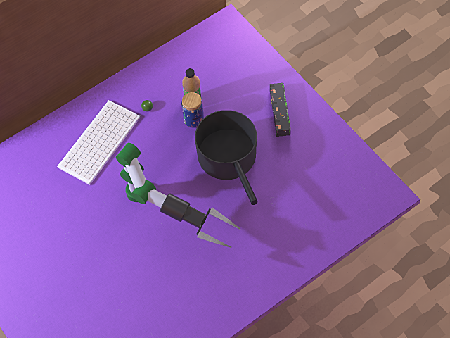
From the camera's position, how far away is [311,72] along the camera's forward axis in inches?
158.88

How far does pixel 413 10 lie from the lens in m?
4.189

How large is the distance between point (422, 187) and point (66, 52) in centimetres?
157.8

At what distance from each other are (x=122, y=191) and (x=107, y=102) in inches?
13.66

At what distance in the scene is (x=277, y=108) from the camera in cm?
307.2

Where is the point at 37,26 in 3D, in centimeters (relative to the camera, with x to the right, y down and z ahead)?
(-58.4, -44.4, 285.1)

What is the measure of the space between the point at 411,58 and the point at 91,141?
167.1 cm

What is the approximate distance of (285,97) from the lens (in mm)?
3093

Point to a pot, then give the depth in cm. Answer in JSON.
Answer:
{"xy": [227, 147], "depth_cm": 304.3}

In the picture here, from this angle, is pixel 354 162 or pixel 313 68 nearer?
pixel 354 162

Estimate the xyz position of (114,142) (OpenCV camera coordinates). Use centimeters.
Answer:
(-36.9, -8.8, 305.0)

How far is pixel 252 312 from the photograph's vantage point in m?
2.763

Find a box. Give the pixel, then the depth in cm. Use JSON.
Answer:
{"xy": [280, 109], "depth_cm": 306.9}

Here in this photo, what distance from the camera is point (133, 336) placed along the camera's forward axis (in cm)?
273.7

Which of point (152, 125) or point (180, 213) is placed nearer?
point (180, 213)

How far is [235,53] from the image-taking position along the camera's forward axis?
323.5cm

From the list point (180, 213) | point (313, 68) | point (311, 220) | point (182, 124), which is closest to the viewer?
point (180, 213)

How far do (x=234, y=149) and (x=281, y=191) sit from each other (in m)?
0.219

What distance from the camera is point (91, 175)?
9.824 feet
